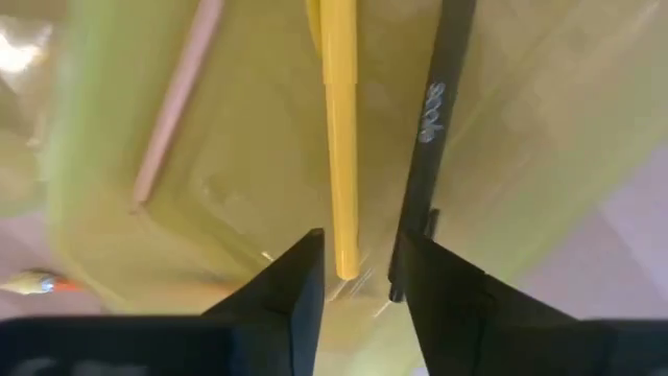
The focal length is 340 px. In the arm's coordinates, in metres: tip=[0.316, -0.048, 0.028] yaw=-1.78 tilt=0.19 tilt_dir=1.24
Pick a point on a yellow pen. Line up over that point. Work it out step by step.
Yellow pen: pixel (336, 136)
Where the gripper would land: (373, 209)
Offset right in the picture ≈ -0.012 m
Offset up in the picture ≈ 0.033 m
Picture right, in the arm's axes = (cos(yaw), sin(yaw)) = (cos(-1.78), sin(-1.78)) = (-0.208, -0.978)
Picture up, in the arm's axes = (-sin(yaw), cos(yaw)) = (0.978, -0.208)
Move = offset right × picture right + offset up × picture up = -0.012 × (-0.208, -0.978) + 0.033 × (0.978, -0.208) = (0.035, 0.005) m
Goal = tip + move = (0.316, -0.048) + (0.035, 0.005) = (0.351, -0.043) m
Distance to move = √(0.035² + 0.005²) = 0.035 m
Lined up already (within 0.02 m)? 0.035 ≥ 0.02, so no
